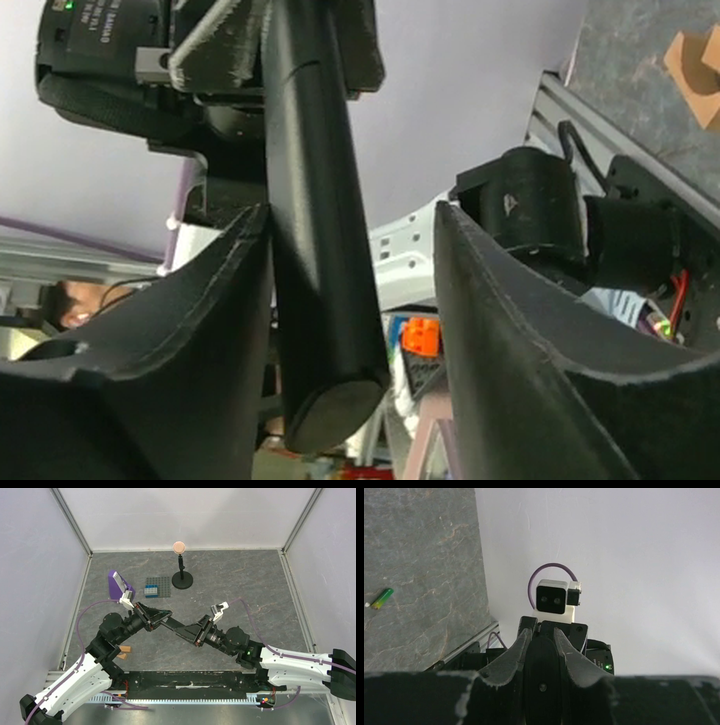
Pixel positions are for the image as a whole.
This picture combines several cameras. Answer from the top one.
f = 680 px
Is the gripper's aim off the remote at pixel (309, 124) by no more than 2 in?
yes
